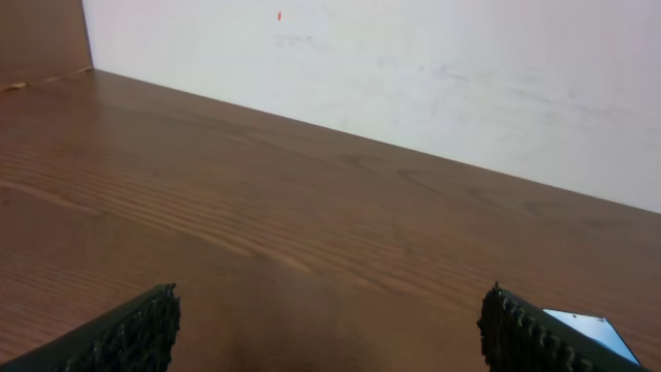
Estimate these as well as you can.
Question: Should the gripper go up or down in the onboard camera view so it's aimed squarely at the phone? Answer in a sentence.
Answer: Judging by the wrist camera, the tool tip reaches alignment with the phone by moving down.

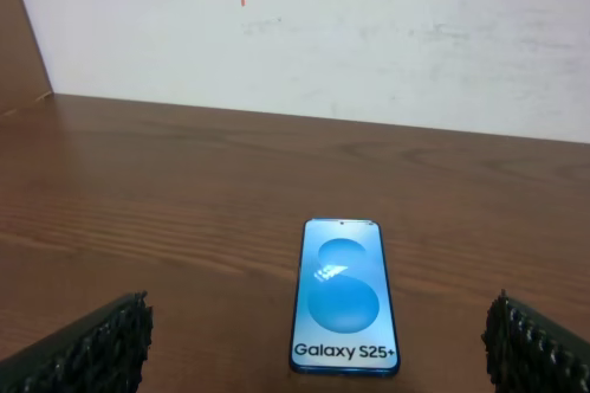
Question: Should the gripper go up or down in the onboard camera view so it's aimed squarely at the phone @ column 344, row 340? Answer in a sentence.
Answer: Judging by the wrist camera, the tool tip reaches alignment with the phone by moving down.

